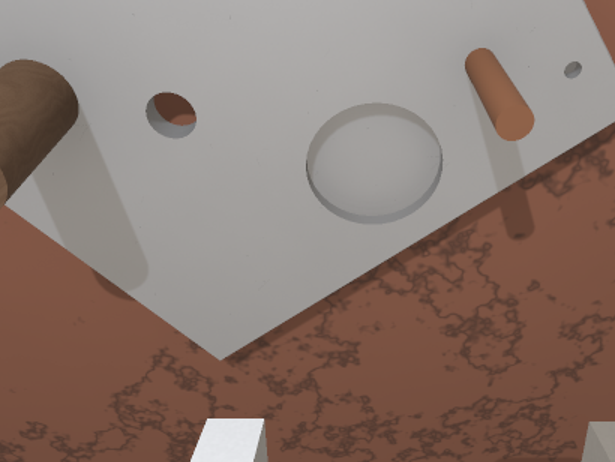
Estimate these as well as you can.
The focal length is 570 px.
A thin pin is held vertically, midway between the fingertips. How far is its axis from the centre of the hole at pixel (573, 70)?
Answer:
around 6.6 centimetres
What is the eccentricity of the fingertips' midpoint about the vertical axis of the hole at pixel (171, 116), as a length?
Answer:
around 7.1 centimetres
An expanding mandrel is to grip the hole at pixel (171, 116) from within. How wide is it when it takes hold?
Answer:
around 1.6 centimetres
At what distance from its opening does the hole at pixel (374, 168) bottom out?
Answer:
around 0.6 centimetres
